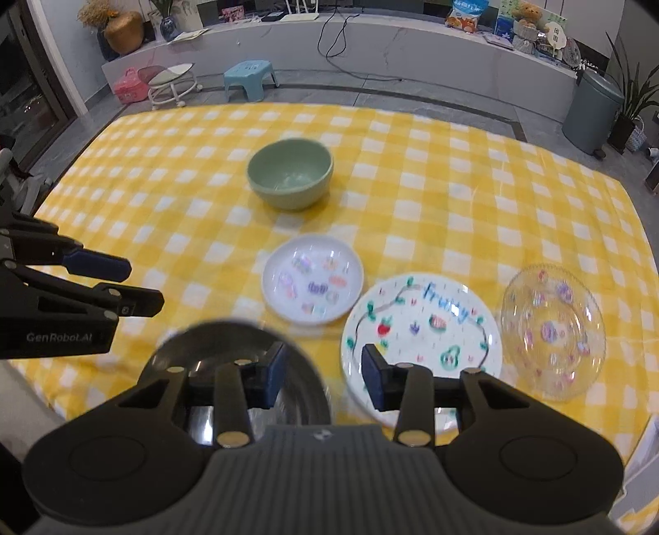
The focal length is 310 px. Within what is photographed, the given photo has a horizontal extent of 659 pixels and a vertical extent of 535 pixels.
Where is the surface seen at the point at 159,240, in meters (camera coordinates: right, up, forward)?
(-0.217, 0.049, 0.361)

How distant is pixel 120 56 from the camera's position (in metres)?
1.513

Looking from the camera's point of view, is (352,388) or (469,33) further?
(469,33)

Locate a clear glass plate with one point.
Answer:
[552, 329]

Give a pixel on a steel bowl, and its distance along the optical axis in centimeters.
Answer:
(230, 342), 18.7 centimeters

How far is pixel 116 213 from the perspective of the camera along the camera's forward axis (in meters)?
0.399

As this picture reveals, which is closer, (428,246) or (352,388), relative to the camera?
(352,388)

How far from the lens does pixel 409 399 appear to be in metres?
0.075

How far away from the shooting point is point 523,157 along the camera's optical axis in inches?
15.92

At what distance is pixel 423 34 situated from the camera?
1100 millimetres

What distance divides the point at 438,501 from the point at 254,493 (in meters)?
0.030

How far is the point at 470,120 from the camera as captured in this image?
1141mm

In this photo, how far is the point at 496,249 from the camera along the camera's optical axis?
32.0 centimetres

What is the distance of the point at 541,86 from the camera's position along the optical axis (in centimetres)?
106.0

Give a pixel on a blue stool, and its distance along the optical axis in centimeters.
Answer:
(249,78), 118.6 centimeters

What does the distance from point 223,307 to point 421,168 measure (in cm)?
31.0

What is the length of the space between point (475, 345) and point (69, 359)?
46.7 centimetres

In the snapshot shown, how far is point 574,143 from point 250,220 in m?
1.641

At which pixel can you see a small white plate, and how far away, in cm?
(313, 284), 31.0 cm

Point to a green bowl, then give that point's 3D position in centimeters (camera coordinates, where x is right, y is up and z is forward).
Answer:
(290, 173), at (-4.4, 13.0, 37.1)

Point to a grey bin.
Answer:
(591, 115)

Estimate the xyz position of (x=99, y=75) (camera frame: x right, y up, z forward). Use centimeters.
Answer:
(-190.8, 171.2, 165.1)

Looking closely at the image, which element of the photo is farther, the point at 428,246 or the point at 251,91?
the point at 251,91
